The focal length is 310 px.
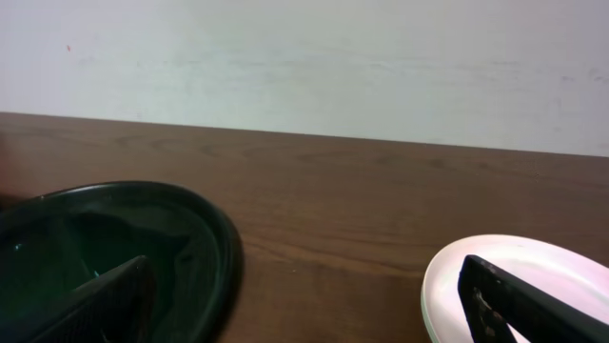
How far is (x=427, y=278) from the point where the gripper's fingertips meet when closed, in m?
0.21

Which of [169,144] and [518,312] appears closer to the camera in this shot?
[518,312]

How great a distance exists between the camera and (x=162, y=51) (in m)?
0.62

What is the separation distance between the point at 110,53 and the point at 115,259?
0.51 metres

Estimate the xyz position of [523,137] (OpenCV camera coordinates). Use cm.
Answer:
(38.4, -5.6, 52.9)

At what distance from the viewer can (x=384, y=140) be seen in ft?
1.91

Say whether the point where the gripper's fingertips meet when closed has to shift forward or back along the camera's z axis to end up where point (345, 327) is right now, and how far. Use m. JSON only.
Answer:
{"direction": "forward", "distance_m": 0.170}

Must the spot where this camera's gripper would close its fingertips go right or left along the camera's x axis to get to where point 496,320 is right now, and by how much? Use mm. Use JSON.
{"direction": "right", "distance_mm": 53}

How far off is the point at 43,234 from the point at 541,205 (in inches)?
24.82

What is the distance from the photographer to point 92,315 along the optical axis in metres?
0.06

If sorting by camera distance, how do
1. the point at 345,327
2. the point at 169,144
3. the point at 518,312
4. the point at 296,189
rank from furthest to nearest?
the point at 169,144
the point at 296,189
the point at 345,327
the point at 518,312

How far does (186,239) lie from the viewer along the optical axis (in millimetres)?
360

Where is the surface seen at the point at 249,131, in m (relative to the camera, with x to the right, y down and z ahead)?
(-0.108, -0.079, 0.641)

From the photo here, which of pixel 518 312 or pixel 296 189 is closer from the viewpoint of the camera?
pixel 518 312

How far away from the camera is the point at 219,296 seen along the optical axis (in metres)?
0.29

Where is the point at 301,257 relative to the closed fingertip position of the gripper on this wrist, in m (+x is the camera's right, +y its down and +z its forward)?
(0.000, 0.060, 0.240)

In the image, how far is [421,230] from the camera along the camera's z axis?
366 millimetres

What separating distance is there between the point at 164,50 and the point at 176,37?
0.04 metres

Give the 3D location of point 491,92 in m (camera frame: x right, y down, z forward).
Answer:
(0.315, -0.128, 0.509)

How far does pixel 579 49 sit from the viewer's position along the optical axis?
454 millimetres

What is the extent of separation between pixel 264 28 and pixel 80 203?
0.40 m

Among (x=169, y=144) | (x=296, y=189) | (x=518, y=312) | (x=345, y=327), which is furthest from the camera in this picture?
(x=169, y=144)

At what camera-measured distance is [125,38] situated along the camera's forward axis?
62.7 cm

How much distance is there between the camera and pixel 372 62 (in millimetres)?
532

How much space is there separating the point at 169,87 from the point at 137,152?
0.552 feet

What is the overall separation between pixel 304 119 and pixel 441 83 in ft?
0.83
